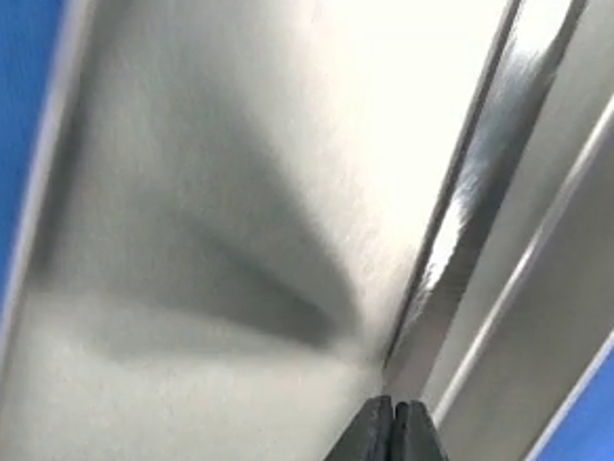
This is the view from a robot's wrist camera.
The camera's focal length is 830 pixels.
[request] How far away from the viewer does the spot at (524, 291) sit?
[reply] 0.153 m
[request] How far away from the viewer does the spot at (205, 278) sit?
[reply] 0.142 m
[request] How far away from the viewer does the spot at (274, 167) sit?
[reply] 0.133 m
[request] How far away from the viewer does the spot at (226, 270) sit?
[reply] 0.142 m
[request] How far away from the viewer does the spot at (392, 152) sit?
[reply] 0.135 m
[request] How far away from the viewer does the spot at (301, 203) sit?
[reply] 0.137 m
